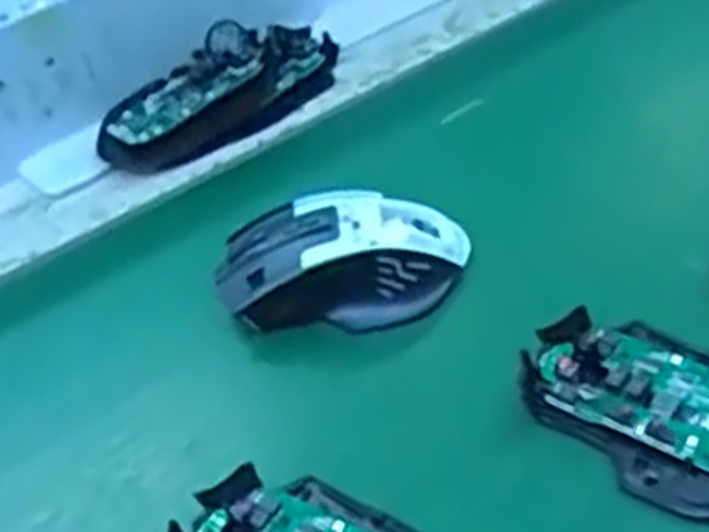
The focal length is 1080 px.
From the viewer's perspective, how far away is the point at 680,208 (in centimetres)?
52.8

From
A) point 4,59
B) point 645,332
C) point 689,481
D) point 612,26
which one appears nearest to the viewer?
point 689,481

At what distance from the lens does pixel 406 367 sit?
0.479 meters

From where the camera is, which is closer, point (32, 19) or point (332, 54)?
point (32, 19)

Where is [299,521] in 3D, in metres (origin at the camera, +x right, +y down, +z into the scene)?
(-0.020, 0.095, 0.409)

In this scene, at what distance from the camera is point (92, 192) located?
60.5 centimetres

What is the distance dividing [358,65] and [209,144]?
4.24 inches

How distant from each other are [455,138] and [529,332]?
0.163 metres

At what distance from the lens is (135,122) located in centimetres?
61.1

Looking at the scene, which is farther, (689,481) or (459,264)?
(459,264)

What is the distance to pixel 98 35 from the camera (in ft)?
2.029

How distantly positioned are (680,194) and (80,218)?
0.319 m

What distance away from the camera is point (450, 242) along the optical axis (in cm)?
50.8

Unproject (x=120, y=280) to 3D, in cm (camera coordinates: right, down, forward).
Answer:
(-11.4, 0.7, 53.8)

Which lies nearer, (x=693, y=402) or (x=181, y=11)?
(x=693, y=402)

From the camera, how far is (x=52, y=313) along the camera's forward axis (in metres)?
0.540

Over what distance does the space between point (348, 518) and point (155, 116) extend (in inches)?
11.26

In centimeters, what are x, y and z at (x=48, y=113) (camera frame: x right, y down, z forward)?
(-17.2, -8.7, 62.1)

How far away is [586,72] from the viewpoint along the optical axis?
0.619 meters

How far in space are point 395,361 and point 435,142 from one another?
152mm

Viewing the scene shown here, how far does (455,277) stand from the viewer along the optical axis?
0.495 meters

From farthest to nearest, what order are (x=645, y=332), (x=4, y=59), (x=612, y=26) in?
(x=612, y=26)
(x=4, y=59)
(x=645, y=332)

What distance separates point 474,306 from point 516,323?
0.078ft
